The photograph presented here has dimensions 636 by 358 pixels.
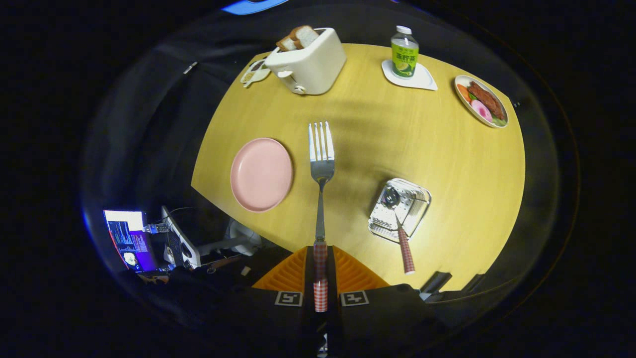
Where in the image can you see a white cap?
(404, 30)

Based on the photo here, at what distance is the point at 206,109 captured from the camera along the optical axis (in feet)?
2.503

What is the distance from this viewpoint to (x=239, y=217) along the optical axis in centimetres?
44.4

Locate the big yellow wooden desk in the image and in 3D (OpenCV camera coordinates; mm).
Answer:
(397,144), at (157, -98, 302)

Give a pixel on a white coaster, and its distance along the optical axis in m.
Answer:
[422,79], 0.265 m

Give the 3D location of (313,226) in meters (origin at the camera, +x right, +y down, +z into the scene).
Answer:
(-0.019, 0.109, 0.362)

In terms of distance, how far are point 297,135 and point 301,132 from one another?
0.043 feet

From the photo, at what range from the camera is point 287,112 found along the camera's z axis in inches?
15.77

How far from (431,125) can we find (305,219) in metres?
0.379

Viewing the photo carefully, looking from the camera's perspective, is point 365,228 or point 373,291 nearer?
point 373,291

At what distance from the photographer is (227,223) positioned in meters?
1.328

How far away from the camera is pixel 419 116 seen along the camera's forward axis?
0.283 m

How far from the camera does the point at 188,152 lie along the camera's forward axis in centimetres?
80.9

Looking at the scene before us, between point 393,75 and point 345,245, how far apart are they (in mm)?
496

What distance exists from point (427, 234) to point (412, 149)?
205 mm

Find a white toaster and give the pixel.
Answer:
(310, 62)

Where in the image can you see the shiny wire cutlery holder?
(400, 209)

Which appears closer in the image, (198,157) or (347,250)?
(347,250)

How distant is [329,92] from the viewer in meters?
0.362

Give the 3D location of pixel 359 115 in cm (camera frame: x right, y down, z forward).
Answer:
(8.7, -18.2, 33.2)

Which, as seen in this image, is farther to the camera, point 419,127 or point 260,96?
point 260,96

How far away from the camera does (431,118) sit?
0.272 metres

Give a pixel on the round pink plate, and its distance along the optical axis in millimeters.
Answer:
(262, 174), 405 millimeters
